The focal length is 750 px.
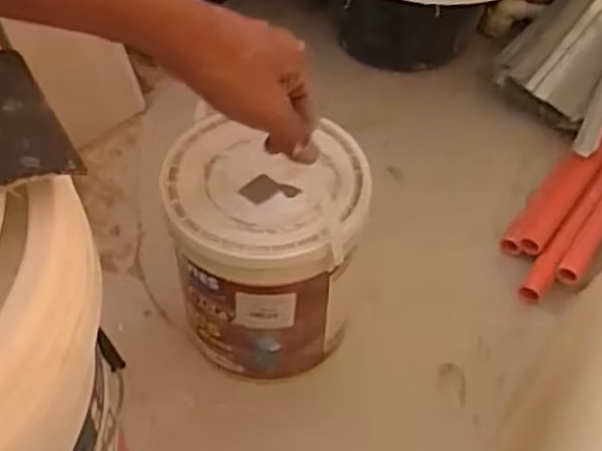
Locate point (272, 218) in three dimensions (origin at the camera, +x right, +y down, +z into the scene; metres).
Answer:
(-0.023, -0.006, 0.597)

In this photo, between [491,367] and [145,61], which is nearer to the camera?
[491,367]

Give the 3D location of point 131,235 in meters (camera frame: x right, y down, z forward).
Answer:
(-0.188, 0.011, 0.823)

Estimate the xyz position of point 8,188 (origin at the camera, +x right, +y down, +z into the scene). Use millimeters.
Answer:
(-134, -17, 337)

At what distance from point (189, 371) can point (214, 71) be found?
1.192 feet

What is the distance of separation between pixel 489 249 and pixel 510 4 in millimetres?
409

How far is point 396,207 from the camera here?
0.91 metres

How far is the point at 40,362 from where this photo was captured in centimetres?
33.2

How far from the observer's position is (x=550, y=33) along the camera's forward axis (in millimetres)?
1020

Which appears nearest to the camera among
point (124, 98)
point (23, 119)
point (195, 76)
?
point (23, 119)

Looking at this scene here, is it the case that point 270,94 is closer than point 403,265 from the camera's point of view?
Yes

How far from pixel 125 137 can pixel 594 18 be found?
2.135ft

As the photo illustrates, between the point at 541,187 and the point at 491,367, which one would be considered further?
the point at 541,187

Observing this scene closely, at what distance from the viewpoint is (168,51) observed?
0.44m

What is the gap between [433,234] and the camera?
870mm

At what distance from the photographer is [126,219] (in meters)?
0.85

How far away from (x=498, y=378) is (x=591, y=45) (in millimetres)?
508

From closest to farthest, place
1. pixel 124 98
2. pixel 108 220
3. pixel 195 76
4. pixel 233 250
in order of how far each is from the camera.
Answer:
1. pixel 195 76
2. pixel 233 250
3. pixel 108 220
4. pixel 124 98

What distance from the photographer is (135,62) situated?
98.8 cm

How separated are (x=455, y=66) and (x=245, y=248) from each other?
59.1cm

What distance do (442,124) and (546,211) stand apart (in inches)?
7.15

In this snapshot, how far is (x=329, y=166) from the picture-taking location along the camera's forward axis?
0.62 meters

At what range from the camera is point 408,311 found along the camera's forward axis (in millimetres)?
813
